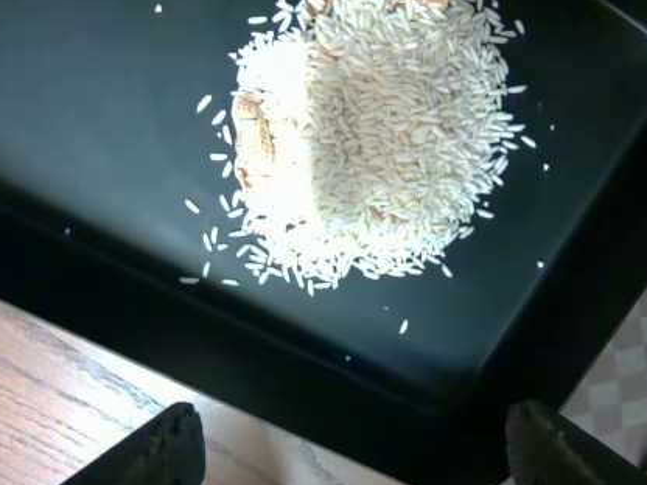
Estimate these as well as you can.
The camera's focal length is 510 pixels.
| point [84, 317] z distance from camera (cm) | 16.1 |
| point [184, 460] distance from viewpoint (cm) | 8.8 |
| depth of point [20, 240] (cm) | 18.1 |
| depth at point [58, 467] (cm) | 21.5 |
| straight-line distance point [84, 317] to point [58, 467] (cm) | 9.7 |
